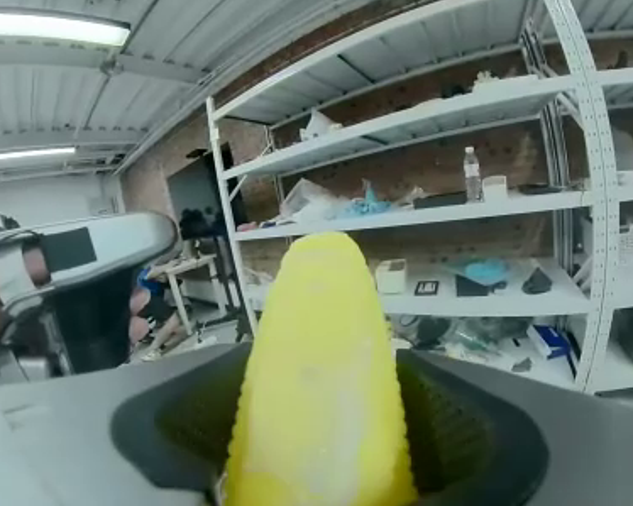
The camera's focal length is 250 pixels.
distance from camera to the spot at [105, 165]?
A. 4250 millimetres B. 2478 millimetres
A.

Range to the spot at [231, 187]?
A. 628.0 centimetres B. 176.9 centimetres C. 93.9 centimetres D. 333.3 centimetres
B.

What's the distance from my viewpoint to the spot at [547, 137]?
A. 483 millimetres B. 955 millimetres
B.

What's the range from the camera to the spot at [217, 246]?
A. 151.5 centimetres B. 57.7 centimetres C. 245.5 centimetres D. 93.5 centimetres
C.

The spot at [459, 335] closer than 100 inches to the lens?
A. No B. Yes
B.

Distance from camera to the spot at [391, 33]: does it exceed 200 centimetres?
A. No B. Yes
A.

